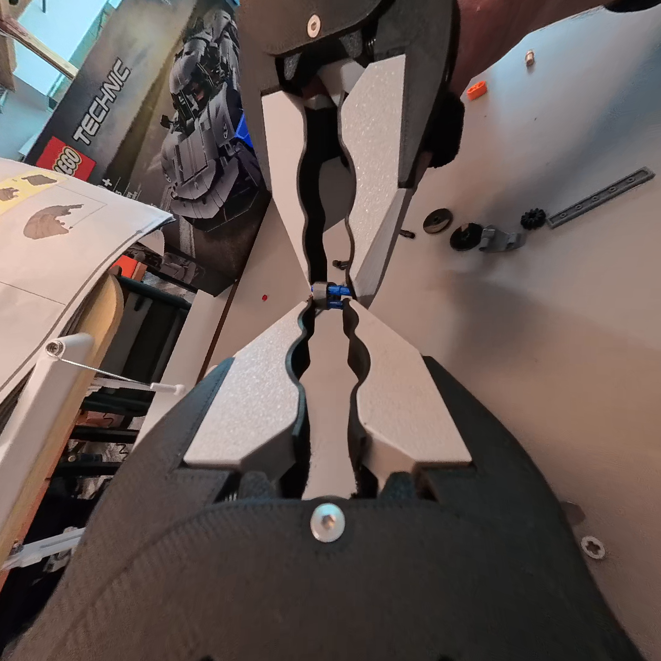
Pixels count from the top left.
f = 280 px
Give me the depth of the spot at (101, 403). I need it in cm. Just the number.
103.4
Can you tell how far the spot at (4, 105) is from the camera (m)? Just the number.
4.519
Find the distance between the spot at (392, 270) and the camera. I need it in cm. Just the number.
25.5
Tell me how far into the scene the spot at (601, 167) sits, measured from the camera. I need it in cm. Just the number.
17.2
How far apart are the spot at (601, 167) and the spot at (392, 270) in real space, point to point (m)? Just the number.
0.146
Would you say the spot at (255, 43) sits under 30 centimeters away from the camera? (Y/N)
Y
